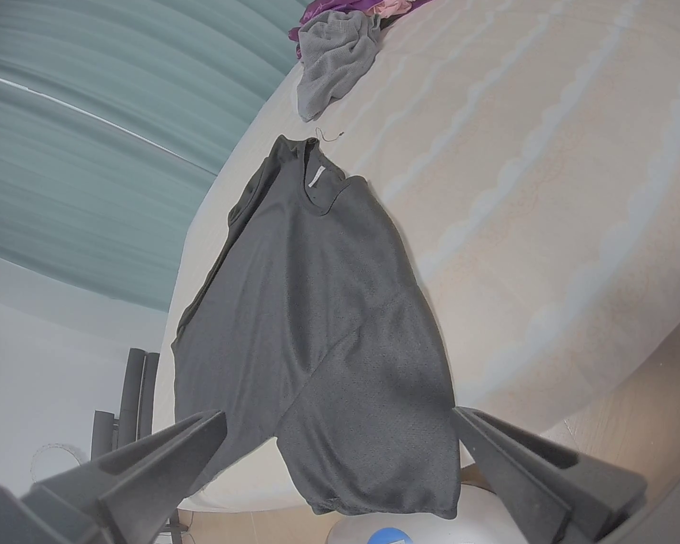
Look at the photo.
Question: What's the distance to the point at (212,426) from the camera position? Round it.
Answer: Along the camera's viewing axis, the point at (212,426) is 7 centimeters out.

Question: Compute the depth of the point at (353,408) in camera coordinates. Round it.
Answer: Seen from the camera, the point at (353,408) lies at a depth of 15 centimeters.

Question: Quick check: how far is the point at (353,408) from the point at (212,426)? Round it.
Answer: As the crow flies, the point at (353,408) to the point at (212,426) is 10 centimeters.

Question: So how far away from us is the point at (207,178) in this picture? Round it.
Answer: Looking through the camera, the point at (207,178) is about 156 centimeters away.

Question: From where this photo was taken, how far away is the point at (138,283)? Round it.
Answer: The depth of the point at (138,283) is 194 centimeters.

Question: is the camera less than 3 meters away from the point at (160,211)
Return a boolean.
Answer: True

